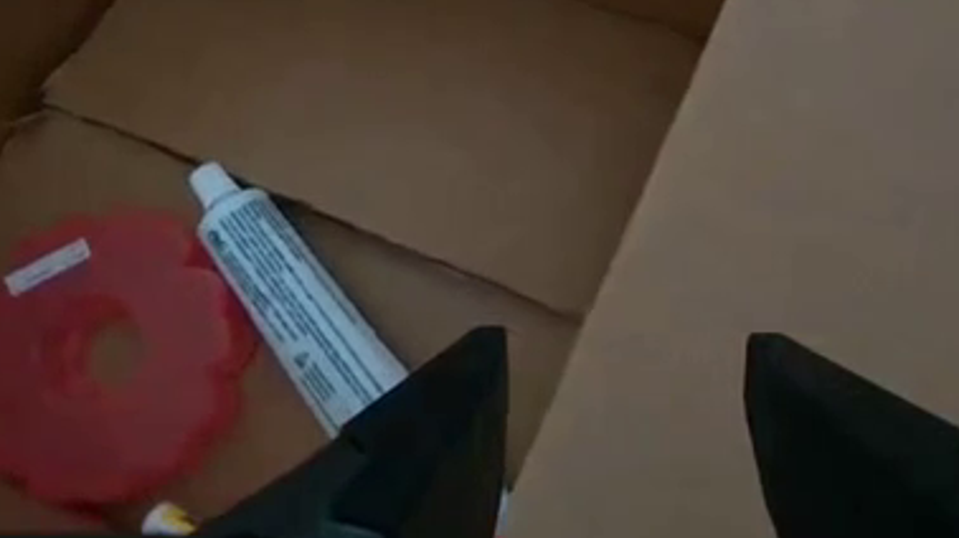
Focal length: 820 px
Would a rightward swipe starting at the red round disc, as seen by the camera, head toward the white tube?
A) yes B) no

A

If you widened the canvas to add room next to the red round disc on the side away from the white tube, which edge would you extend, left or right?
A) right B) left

B

